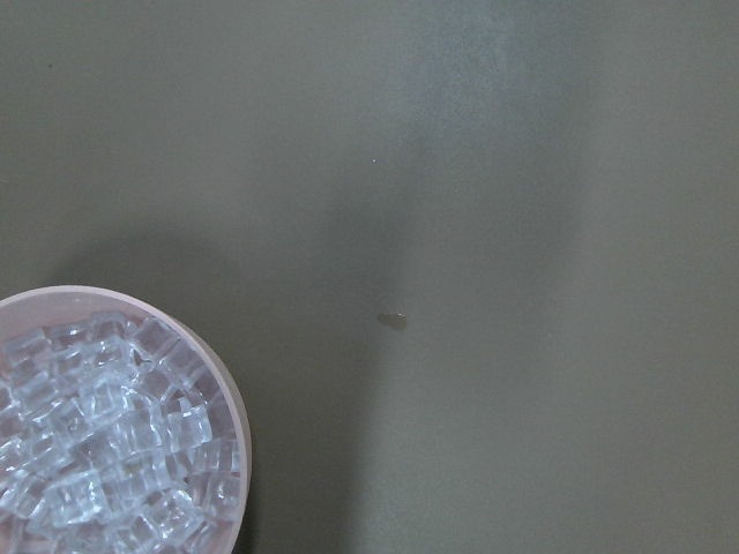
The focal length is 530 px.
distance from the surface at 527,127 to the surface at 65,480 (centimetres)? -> 38.3 cm.
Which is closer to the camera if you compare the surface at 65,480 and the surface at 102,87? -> The surface at 65,480.
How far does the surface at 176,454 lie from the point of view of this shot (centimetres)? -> 32.4 cm.
